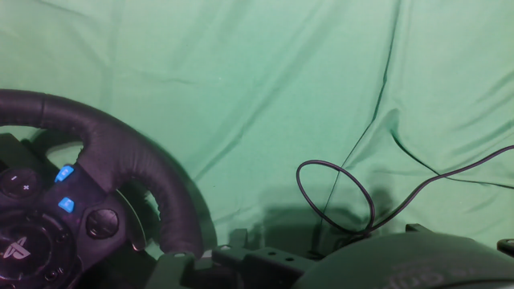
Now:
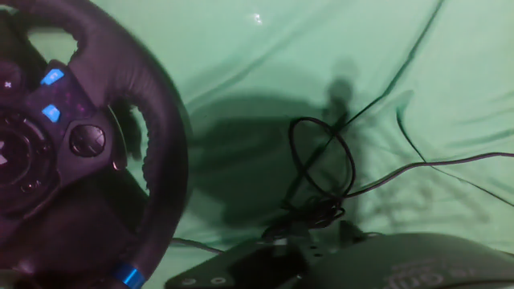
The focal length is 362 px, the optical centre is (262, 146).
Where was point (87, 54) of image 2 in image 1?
[91, 148]
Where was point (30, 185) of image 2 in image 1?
[53, 273]
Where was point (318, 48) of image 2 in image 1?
[298, 97]
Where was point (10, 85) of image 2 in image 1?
[27, 187]
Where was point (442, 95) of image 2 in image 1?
[429, 107]
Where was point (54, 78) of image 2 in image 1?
[65, 174]
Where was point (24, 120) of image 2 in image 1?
[43, 215]
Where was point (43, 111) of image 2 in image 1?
[59, 205]
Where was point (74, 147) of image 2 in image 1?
[91, 231]
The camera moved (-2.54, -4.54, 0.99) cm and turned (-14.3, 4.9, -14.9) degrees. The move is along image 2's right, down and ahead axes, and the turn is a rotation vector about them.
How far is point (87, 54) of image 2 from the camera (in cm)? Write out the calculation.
Same point in image 1: (91, 148)
Lens distortion: small
With the camera's turn undone = (91, 148) rotated by (14.3, -4.9, 14.9) degrees = (60, 1)
Shift in y = 1 - 54 = -53 px
Pixels from centre = 1 - 146 = -145 px
Depth = (focal length * move down - pixels from centre * move ahead) / shift = (362 * (-4.54) - (-145) * 0.99) / (-53) = (-1643.48 - (-143.55)) / (-53) = -1499.93 / (-53) = 28.3 cm
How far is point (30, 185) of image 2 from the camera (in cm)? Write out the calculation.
Same point in image 1: (53, 273)
Lens distortion: small
With the camera's turn undone = (53, 273) rotated by (14.3, -4.9, 14.9) degrees = (3, 121)
Shift in y = 121 - 185 = -64 px
Pixels from centre = 121 - 146 = -25 px
Depth = (focal length * move down - pixels from centre * move ahead) / shift = (362 * (-4.54) - (-25) * 0.99) / (-64) = (-1643.48 - (-24.75)) / (-64) = -1618.73 / (-64) = 25.3 cm
